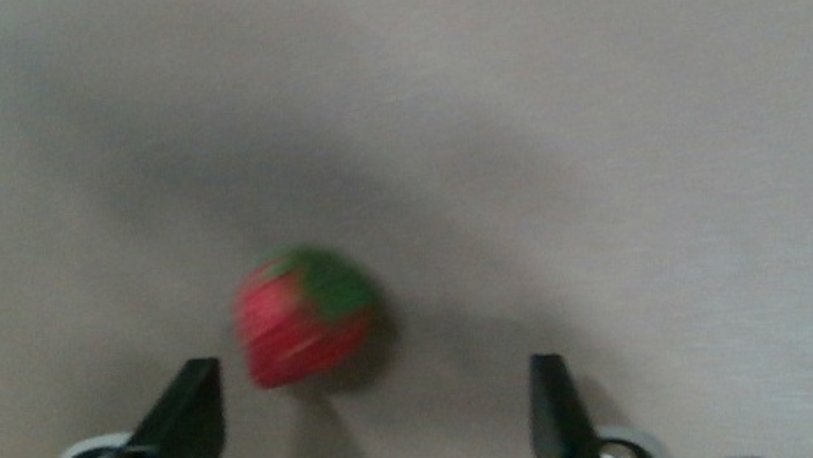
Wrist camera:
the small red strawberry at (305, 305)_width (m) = 0.03
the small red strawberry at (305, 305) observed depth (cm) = 17
